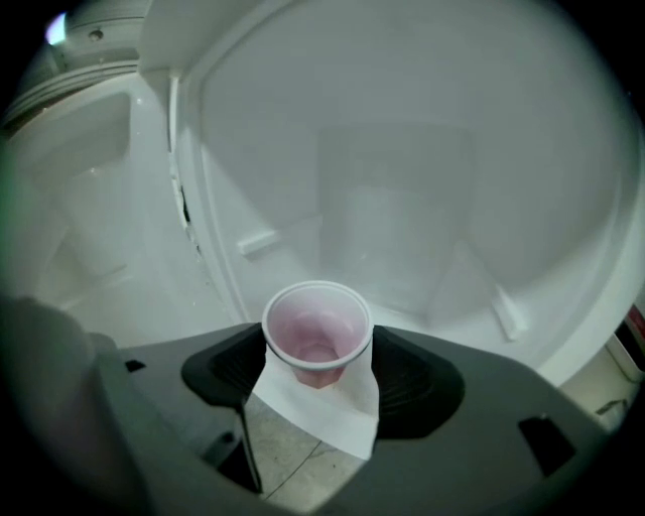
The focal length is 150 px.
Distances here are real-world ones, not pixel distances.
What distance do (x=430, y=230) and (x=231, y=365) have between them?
29.0 centimetres

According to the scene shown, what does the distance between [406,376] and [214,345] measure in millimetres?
84

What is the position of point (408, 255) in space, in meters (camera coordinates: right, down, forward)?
(0.158, 0.005, 0.257)

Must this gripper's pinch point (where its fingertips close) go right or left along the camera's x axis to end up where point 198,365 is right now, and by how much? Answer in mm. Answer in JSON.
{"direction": "left", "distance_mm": 41}

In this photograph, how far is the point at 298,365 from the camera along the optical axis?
0.062 meters

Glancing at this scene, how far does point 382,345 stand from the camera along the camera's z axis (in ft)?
0.230

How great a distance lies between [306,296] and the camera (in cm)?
9.9

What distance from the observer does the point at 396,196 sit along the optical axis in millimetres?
225

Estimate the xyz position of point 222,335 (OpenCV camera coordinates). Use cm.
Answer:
(-4.8, 3.9, 5.9)

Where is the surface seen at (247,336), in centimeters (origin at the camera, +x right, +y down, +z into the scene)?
(-3.7, 4.1, 6.6)

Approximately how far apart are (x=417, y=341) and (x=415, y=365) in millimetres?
12

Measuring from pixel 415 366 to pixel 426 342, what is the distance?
0.012 meters

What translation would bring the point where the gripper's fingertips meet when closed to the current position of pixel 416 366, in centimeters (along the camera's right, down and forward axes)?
(4.6, -0.7, -5.9)

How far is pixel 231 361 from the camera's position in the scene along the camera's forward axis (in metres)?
0.053

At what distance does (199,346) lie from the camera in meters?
0.047

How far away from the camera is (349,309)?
0.319 feet

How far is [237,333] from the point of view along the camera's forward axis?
65 mm

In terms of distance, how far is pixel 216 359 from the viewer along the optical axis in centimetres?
4.6

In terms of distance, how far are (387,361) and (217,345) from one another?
80 mm
